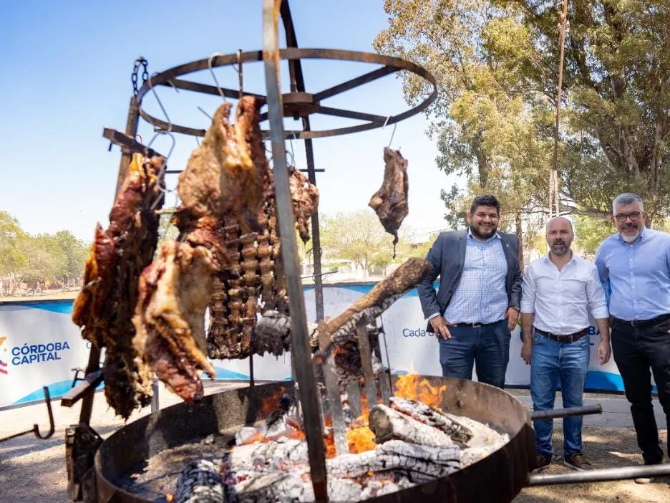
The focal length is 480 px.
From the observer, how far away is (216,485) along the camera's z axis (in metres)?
2.46

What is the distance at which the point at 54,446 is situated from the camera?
20.2ft

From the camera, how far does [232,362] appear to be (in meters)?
8.48

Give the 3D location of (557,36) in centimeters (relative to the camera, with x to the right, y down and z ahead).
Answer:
(930, -900, 1968)

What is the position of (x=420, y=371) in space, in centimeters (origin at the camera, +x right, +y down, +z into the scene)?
(137, 191, 757)

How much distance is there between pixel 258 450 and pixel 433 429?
117cm

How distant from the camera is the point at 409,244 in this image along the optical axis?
56.3m

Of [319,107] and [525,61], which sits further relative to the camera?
[525,61]

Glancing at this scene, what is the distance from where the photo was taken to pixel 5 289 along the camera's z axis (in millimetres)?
66094

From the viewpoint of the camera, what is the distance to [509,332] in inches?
174

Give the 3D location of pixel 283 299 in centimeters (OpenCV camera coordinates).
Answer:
(-36, 34, 334)

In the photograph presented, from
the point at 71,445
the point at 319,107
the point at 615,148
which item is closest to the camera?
the point at 71,445

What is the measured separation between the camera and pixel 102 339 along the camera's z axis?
267 cm

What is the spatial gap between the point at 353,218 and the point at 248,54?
167 ft

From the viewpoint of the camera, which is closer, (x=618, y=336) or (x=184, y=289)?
(x=184, y=289)

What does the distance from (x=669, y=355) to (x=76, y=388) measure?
4446mm

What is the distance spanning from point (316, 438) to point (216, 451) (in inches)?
83.5

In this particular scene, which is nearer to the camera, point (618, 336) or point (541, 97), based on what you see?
point (618, 336)

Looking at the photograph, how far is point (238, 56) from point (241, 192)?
70 centimetres

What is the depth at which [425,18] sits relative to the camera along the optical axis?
23529 millimetres

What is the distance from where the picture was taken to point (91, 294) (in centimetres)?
253

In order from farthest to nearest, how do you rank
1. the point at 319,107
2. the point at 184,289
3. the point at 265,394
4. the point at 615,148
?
the point at 615,148 → the point at 265,394 → the point at 319,107 → the point at 184,289

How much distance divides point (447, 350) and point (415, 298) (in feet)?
10.4
